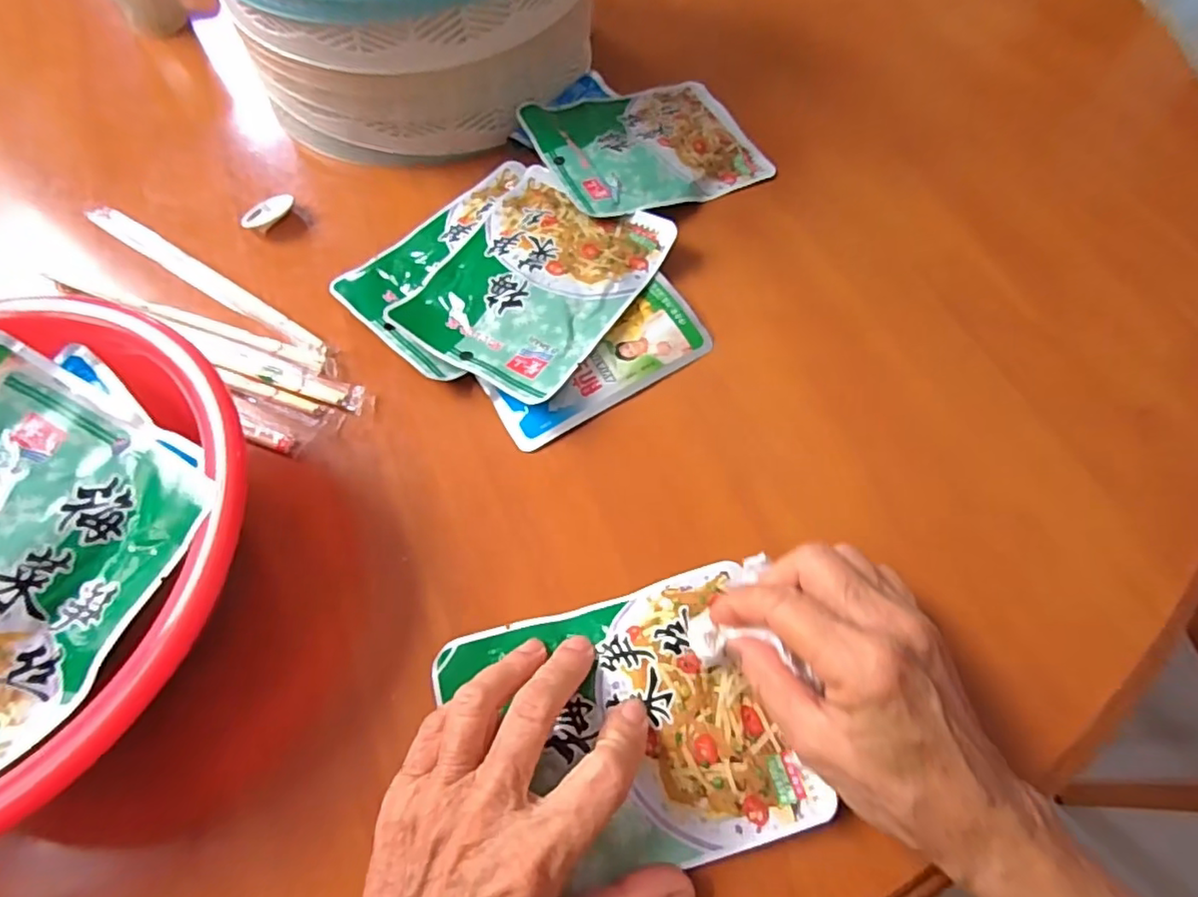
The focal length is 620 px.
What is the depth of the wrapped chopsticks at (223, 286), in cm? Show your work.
Opposite edges: (90, 209), (332, 371)
Physical span ≈ 17.7 cm
Span in the image = √((332 − 90)² + (371 − 209)²) = 291 px
Distance from the camera = focal length × physical span / span in the image = 620 × 17.7 / 291 = 37.7 cm
